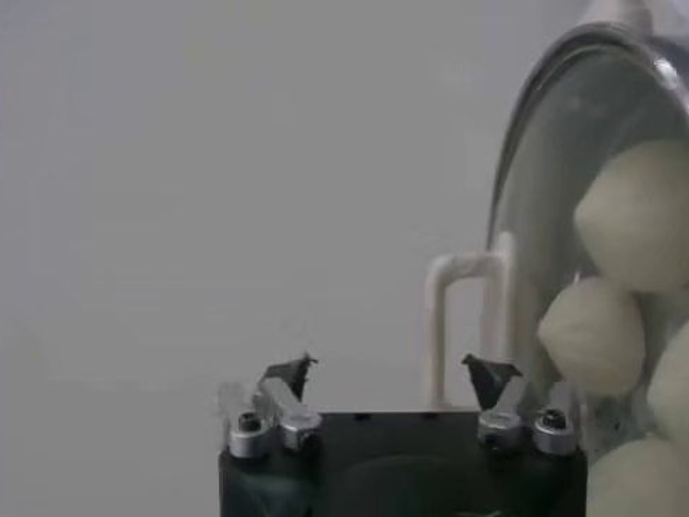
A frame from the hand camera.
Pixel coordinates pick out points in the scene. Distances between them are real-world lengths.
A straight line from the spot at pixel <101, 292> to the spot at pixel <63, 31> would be 355 millimetres long.
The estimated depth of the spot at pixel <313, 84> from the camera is 617 millimetres.
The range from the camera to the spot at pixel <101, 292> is 621 millimetres.
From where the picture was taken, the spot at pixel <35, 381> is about 622 millimetres away.
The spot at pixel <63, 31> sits 633 millimetres from the camera.
